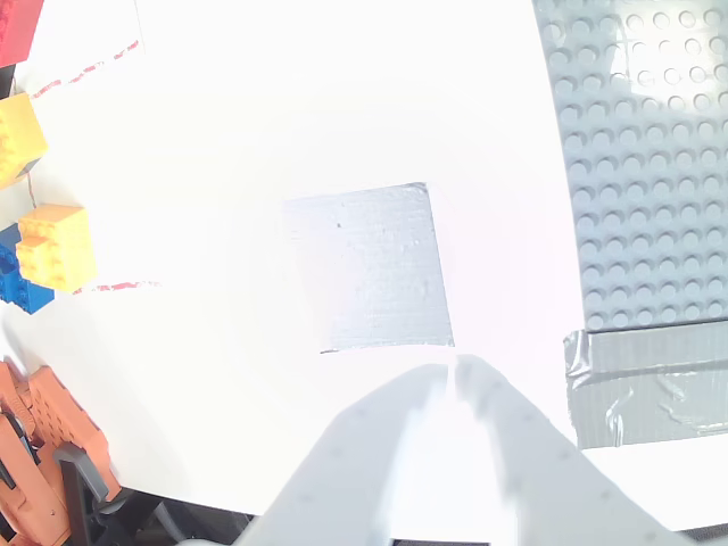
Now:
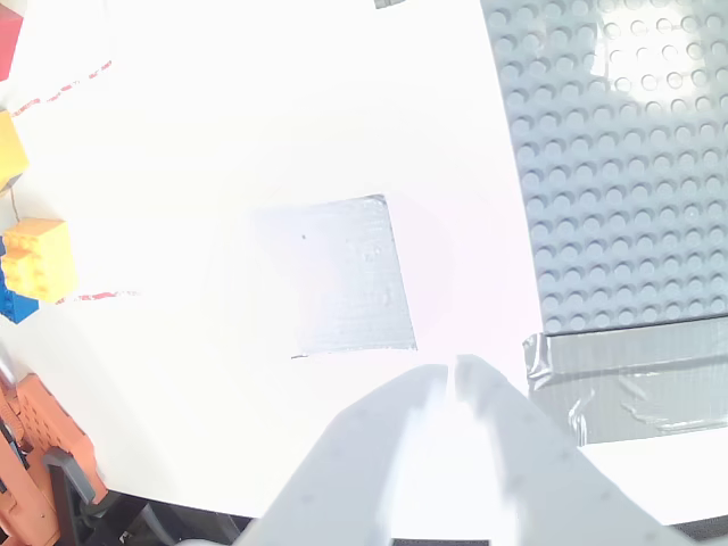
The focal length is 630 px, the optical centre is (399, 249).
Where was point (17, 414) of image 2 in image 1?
[29, 408]
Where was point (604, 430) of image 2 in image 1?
[640, 430]
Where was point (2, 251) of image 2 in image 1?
[18, 238]
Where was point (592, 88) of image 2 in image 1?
[636, 80]
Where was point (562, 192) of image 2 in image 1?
[609, 184]
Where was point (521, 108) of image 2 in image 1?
[570, 96]
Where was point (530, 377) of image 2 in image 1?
[569, 375]
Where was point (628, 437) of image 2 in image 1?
[664, 438]
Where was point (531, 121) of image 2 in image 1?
[580, 110]
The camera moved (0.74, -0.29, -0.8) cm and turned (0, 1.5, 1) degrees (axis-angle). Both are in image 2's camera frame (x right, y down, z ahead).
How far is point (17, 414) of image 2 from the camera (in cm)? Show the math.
Match in image 1: (29, 408)
Lens distortion: too large to triangulate
Depth by eye ≈ 29.4 cm
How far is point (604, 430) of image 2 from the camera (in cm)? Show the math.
Match in image 1: (640, 430)
Lens distortion: too large to triangulate
Depth by eye ≈ 20.9 cm
